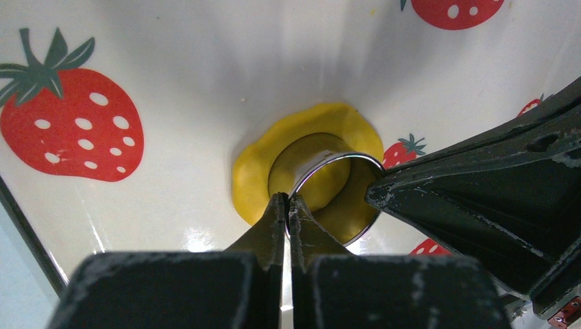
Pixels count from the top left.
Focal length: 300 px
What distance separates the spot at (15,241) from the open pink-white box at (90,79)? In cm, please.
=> I can't tell, because I don't see any open pink-white box.
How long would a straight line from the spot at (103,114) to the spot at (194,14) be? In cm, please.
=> 5.6 cm
